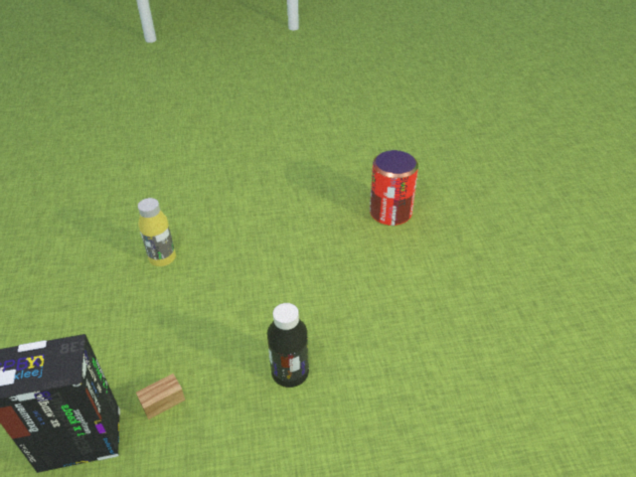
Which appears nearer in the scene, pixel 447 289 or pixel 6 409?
pixel 6 409

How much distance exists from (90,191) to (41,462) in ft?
1.772

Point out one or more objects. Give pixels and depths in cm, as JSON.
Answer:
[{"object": "can", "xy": [393, 187], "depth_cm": 94.4}, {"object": "block", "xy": [160, 396], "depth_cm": 73.6}]

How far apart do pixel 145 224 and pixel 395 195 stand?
394 mm

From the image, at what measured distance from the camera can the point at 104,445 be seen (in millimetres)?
686

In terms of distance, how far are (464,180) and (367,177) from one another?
18.1cm

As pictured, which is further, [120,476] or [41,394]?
[120,476]

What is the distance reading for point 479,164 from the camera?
1.131 metres

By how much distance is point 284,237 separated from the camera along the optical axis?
987 mm

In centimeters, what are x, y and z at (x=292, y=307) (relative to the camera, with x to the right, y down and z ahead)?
(-3.1, 8.4, 71.5)

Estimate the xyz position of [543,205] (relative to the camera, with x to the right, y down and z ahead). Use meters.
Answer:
(0.399, -0.059, 1.041)

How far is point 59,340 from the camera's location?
639mm

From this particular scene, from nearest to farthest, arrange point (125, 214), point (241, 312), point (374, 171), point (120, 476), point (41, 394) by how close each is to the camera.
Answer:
point (41, 394), point (120, 476), point (241, 312), point (374, 171), point (125, 214)

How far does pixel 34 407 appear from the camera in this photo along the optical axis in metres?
0.610

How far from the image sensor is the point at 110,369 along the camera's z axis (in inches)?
31.45

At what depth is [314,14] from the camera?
165.7cm

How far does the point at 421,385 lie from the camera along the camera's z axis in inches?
30.54

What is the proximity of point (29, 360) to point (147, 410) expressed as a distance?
16.8cm
